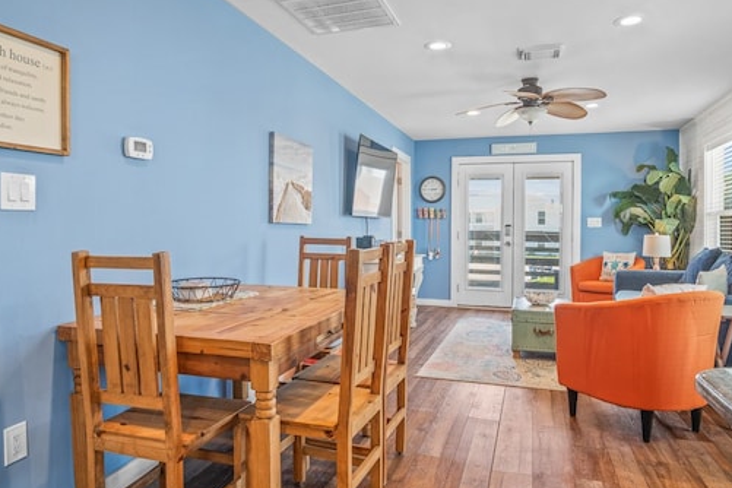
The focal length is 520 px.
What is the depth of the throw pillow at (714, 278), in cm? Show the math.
Edge pixels: (696, 281), (727, 281)
True size ≈ 22.4 cm
Apparent size = 727 - 696 = 31 px
Distance = focal length * true size / apparent size = 520 * 22.4 / 31 = 375.7 cm
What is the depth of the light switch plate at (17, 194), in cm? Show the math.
Edge pixels: (17, 173), (17, 211)
True size ≈ 12.7 cm
Apparent size = 211 - 173 = 38 px
Distance = focal length * true size / apparent size = 520 * 12.7 / 38 = 173.8 cm
